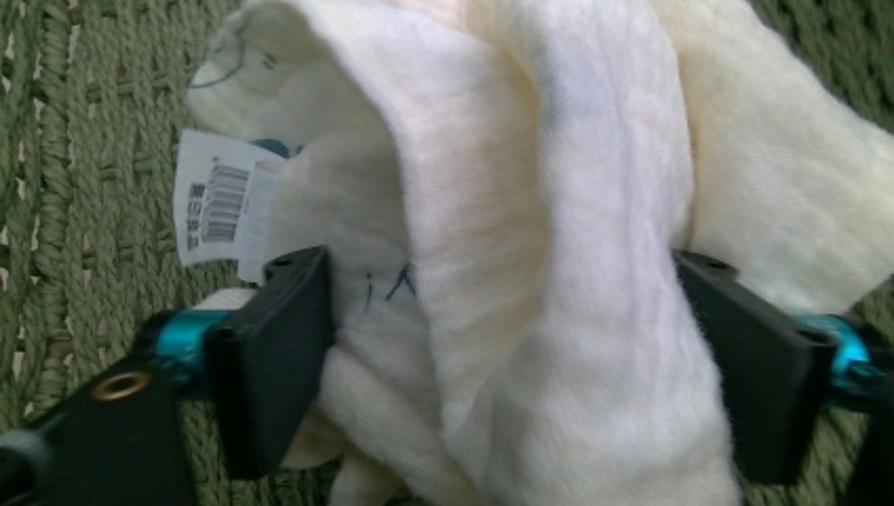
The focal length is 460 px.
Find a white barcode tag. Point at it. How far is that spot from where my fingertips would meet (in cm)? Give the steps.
Where the fingertips would meet: pixel (486, 283), depth ≈ 11.4 cm
White barcode tag: pixel (216, 201), depth ≈ 10.8 cm
Forward = object depth - fingertip depth = 10.8 - 11.4 = -0.6 cm
Right of the fingertips ≈ -6.4 cm
Down from the fingertips ≈ -2.0 cm
Total distance = sqrt(forward^2 + right^2 + down^2) = sqrt((-0.6)^2 + (-6.4)^2 + (-2.0)^2) = 6.7 cm
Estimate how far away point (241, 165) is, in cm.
11.0
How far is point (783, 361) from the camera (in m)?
0.065
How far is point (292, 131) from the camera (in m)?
0.108
